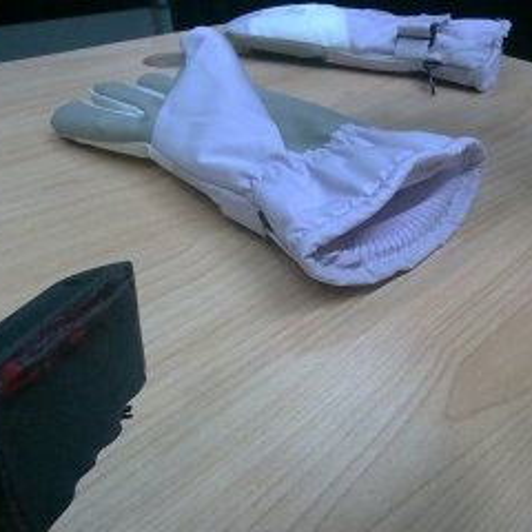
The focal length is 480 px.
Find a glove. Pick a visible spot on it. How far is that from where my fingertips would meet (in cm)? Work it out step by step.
Where the fingertips would meet: pixel (371, 298), depth: about 11.4 cm
Glove: pixel (371, 38), depth: about 39.0 cm
Forward = object depth - fingertip depth = 39.0 - 11.4 = 27.6 cm
Right of the fingertips: about 2.3 cm
Down from the fingertips: about -19.2 cm
Distance = sqrt(forward^2 + right^2 + down^2) = sqrt(27.6^2 + 2.3^2 + (-19.2)^2) = 33.7 cm
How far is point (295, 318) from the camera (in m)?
0.18
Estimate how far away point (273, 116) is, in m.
0.26
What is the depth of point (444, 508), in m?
0.13
